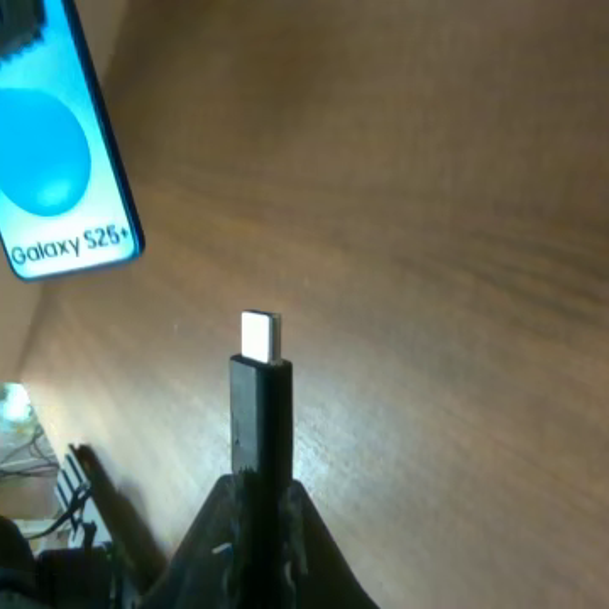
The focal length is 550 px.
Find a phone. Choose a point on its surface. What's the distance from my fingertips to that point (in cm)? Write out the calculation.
Where the fingertips would meet: at (268, 504), depth ~ 9.5 cm
Phone: at (31, 117), depth ~ 23.6 cm
Ahead = object depth - fingertip depth = 23.6 - 9.5 = 14.1 cm
Right of the fingertips ~ -10.2 cm
Down from the fingertips ~ -11.5 cm
Total distance = sqrt(ahead**2 + right**2 + down**2) = sqrt(14.1**2 + (-10.2)**2 + (-11.5)**2) = 20.9 cm
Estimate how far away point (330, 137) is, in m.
0.414
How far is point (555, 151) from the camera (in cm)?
27.5
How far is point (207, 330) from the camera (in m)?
0.496
